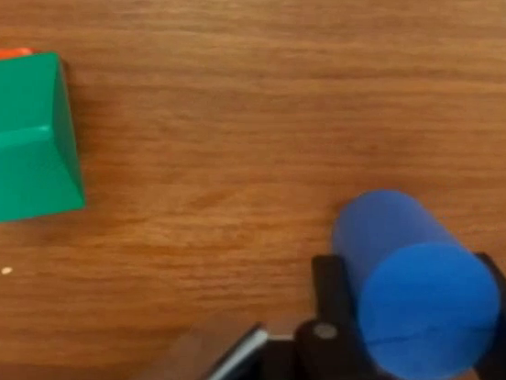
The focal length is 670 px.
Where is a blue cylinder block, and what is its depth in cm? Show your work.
Location: (429, 314)
Opposite edges: (354, 303), (481, 262)
Size in pixels = √((481 - 354)² + (303 - 262)²) = 133 px
Actual size ≈ 2.8 cm
Depth = focal length · actual size / size in pixels = 670 · 2.8 / 133 = 14.1 cm
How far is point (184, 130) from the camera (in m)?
0.200
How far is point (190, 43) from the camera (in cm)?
19.6
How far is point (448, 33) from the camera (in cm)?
19.9
